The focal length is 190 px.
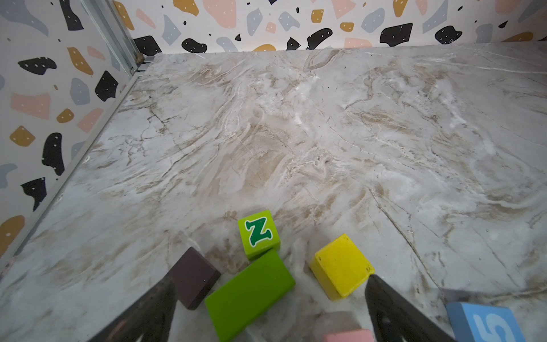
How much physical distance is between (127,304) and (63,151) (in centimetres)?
27.6

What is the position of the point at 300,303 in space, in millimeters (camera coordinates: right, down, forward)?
(22, 86, 141)

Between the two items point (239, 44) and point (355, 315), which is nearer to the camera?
point (355, 315)

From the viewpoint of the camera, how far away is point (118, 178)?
21.2 centimetres

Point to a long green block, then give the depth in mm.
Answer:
[250,295], 132 mm

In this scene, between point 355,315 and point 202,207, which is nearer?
point 355,315

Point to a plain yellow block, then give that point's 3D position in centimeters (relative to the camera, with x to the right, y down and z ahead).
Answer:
(340, 266), at (4.6, 5.4, 12.6)

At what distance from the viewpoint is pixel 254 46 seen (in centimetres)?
38.9

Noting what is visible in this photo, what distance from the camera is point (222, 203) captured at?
0.189 metres

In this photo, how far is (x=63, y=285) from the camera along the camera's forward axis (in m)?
0.155

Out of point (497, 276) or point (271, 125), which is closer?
point (497, 276)

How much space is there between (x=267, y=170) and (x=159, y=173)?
0.120 m

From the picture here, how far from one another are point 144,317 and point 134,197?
0.519 feet

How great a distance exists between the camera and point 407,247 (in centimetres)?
16.0

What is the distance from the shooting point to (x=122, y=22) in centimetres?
36.1

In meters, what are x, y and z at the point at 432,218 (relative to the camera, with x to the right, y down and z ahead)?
(0.146, 0.034, 0.173)

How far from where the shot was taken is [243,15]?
13.89 inches

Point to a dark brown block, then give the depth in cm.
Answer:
[193,277], 14.0 cm

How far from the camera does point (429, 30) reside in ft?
1.210

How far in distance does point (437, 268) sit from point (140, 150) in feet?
1.040
